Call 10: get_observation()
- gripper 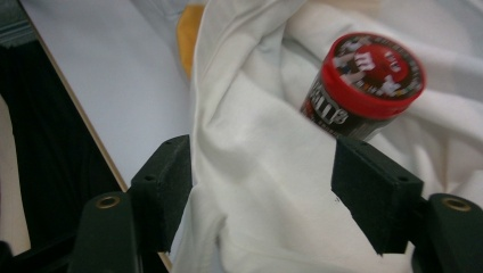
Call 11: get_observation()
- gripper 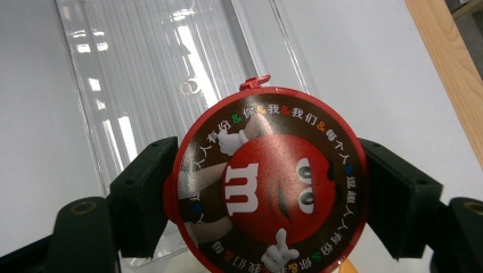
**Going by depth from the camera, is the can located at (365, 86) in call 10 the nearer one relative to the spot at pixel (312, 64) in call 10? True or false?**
true

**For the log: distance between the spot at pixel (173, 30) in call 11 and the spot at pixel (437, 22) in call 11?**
~37 cm

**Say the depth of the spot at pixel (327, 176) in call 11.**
~7 cm

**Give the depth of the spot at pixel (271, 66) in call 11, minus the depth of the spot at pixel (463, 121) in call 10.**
9 cm

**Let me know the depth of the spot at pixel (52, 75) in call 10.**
~32 cm

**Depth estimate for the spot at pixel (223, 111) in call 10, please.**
~19 cm

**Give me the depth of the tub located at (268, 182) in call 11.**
~7 cm

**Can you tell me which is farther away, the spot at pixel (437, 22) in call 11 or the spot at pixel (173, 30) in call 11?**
the spot at pixel (437, 22) in call 11

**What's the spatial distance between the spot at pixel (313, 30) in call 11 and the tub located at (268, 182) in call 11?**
~27 cm

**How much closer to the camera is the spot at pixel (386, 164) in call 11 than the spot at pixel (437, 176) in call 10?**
12 cm

